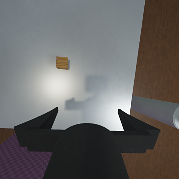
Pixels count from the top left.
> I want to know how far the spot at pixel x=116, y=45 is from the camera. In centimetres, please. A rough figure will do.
About 29 cm.
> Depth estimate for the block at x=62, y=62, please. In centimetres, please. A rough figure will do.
About 24 cm.
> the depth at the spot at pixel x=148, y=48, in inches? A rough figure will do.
About 42 in.
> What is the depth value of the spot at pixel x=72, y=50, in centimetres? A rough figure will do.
About 27 cm.
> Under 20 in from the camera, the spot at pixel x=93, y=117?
Yes.
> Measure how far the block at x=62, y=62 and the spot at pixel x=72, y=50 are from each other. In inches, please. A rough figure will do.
About 2 in.
